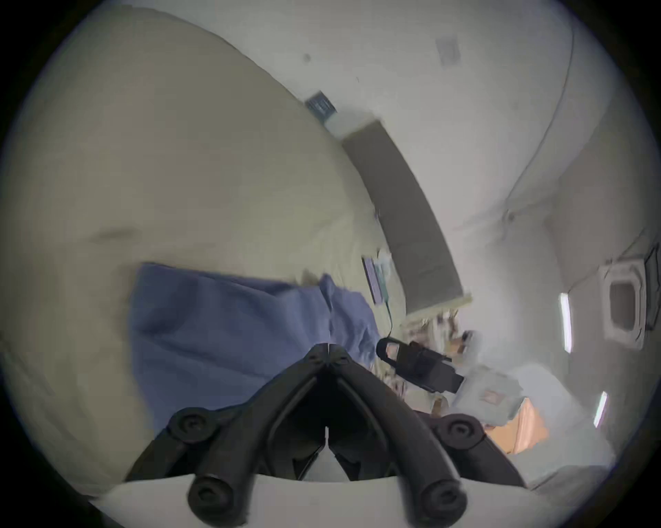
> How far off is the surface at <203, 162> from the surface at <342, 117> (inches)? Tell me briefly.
The distance separating the surface at <342, 117> and the surface at <203, 162> is roughly 45.7 inches.
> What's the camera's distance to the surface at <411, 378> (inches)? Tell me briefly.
Looking through the camera, the surface at <411, 378> is about 8.3 inches away.
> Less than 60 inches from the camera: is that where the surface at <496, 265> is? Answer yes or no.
no
